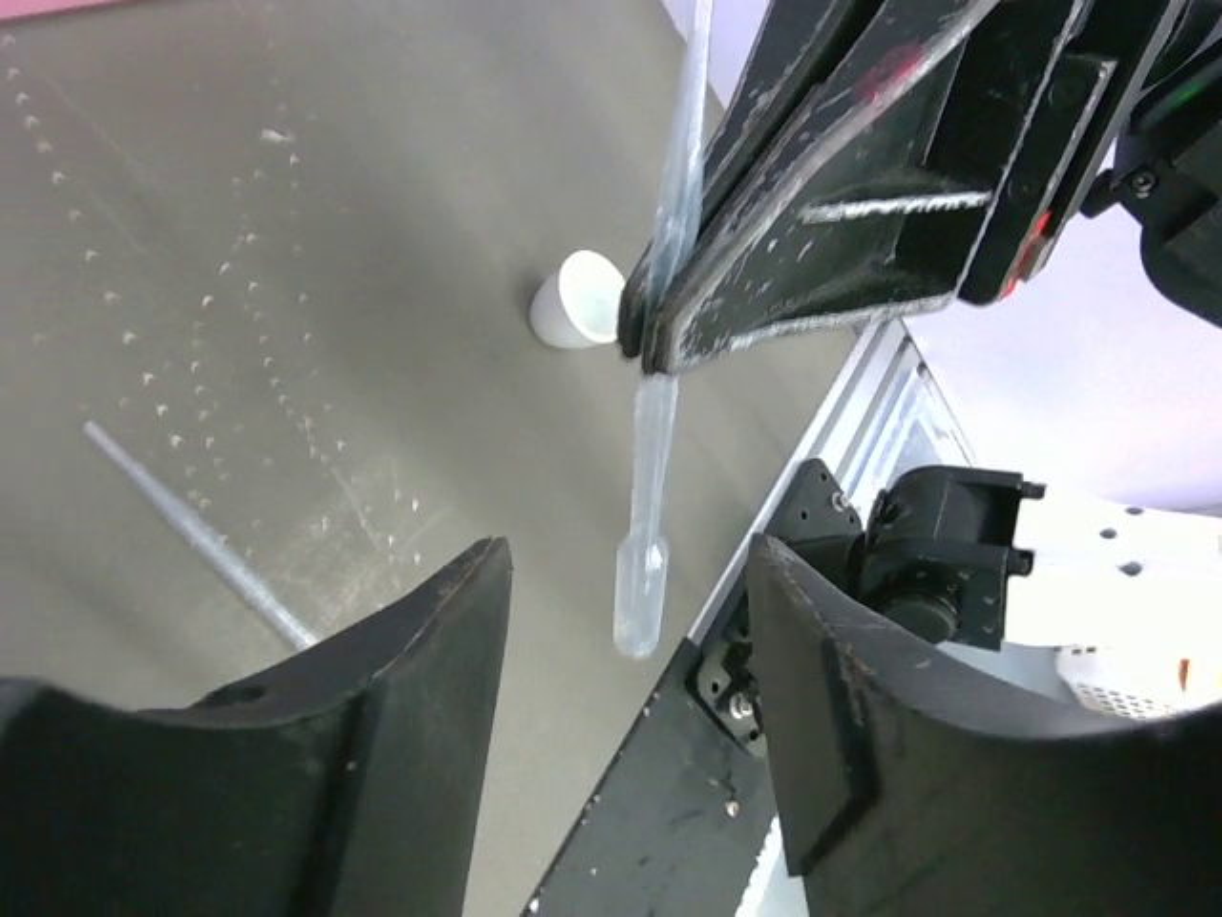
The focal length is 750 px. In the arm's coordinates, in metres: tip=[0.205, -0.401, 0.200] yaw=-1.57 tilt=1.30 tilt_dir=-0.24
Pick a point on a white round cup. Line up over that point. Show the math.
White round cup: at (575, 310)
Spot straight below the gripper: (310, 631)
Error right in the picture ≈ 0.088 m
Error up in the picture ≈ 0.154 m
Picture right, in the arm's axes = (cos(yaw), sin(yaw)) = (cos(-1.57), sin(-1.57)) = (0.001, -1.000)
Picture up, in the arm's axes = (-sin(yaw), cos(yaw)) = (1.000, 0.001)
Move = error right * picture right + error up * picture up = 0.088 * (0.001, -1.000) + 0.154 * (1.000, 0.001) = (0.154, -0.088) m
Goal = tip + move = (0.205, -0.401) + (0.154, -0.088) = (0.359, -0.489) m
Length of the move = sqrt(0.154^2 + (-0.088)^2) = 0.177 m
Already lined up (within 0.02 m)? 0.177 >= 0.02, so no
